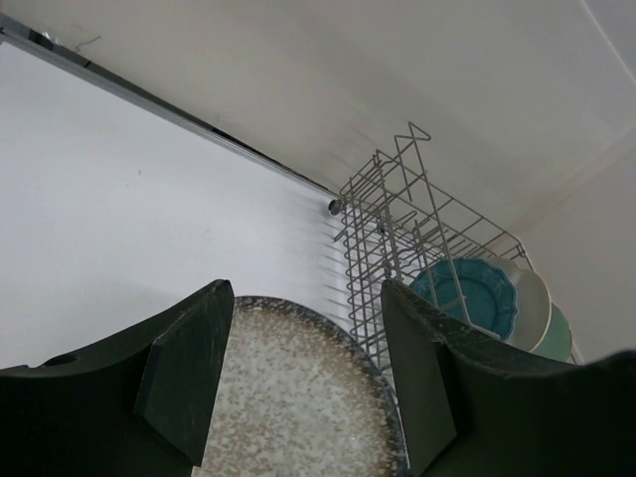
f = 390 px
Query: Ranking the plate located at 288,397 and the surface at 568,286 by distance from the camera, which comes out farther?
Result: The surface at 568,286
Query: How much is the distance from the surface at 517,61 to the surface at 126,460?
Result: 0.839 m
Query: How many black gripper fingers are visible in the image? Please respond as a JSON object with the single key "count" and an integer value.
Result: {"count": 2}
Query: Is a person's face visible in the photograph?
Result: No, it is not.
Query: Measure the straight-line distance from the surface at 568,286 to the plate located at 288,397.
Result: 0.821 m
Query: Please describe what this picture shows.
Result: Black gripper fingers are positioned over a speckled, dark-rimmed plate on a white surface, beside a metal wire rack holding a teal dish and other dishware.
